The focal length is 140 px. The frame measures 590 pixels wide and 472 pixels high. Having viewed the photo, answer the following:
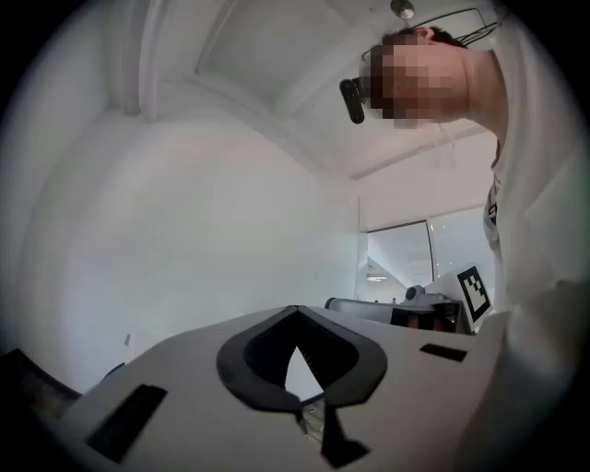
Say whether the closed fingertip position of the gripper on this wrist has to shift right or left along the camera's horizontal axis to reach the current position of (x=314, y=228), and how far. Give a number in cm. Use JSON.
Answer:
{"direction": "right", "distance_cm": 18.6}

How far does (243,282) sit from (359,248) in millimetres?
1531

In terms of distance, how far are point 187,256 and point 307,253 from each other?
92.3cm

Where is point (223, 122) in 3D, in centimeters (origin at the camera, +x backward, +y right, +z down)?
(-92.2, -62.1, -99.1)

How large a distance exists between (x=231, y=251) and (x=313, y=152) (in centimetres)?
174.4

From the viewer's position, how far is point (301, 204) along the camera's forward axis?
1.316 m

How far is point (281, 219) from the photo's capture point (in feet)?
3.732

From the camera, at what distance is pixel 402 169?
1739 mm

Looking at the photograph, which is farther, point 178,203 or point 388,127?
point 388,127

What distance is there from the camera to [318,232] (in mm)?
1385

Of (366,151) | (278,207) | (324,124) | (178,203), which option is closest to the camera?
(178,203)

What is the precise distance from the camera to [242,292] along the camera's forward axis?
84.6cm

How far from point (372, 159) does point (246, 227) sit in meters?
2.298

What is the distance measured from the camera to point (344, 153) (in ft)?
6.703

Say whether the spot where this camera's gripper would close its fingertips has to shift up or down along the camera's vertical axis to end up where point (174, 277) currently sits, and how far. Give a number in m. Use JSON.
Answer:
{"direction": "down", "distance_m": 0.180}

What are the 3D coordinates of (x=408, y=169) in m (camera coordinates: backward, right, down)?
(-1.661, 1.745, -1.035)

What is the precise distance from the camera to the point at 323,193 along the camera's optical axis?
1.563 metres

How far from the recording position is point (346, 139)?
181.6 cm

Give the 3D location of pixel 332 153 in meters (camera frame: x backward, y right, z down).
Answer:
(-2.075, 0.617, -1.383)

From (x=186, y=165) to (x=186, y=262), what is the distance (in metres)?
0.631

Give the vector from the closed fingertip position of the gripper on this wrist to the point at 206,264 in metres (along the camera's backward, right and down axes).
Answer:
(-0.634, -0.537, 0.114)

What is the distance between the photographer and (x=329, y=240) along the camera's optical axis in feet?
4.839

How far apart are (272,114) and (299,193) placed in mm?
1230

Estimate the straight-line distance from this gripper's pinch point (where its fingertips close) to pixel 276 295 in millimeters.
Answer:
969

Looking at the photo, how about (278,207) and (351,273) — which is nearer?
(278,207)

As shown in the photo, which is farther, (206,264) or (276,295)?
(276,295)

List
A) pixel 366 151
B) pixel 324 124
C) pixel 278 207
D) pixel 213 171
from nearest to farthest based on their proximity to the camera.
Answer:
pixel 213 171 → pixel 278 207 → pixel 324 124 → pixel 366 151
